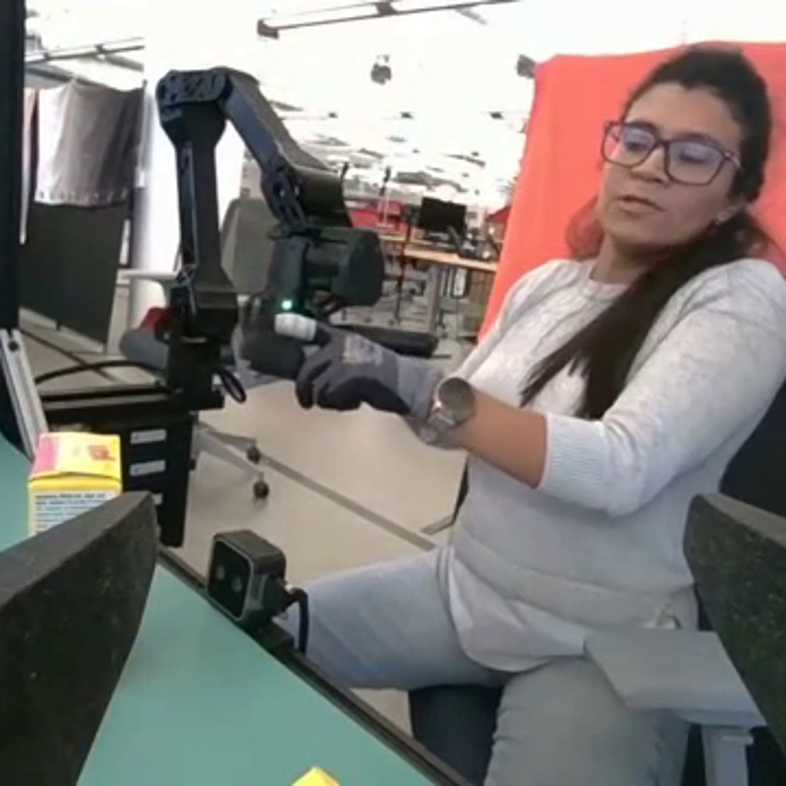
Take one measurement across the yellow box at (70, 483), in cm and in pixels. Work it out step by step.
Real size ≈ 4.2 cm
Opposite edges: (29, 483), (121, 483)
Apparent size = 121 - 29 = 92 px
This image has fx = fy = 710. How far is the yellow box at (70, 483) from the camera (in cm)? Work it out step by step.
Depth = focal length × real size / apparent size = 710 × 4.2 / 92 = 32.4 cm
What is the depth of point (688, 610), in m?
0.677
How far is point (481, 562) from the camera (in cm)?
72.7
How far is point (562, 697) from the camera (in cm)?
62.8
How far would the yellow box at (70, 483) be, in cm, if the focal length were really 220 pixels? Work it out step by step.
Depth = focal length × real size / apparent size = 220 × 4.2 / 92 = 10.0 cm
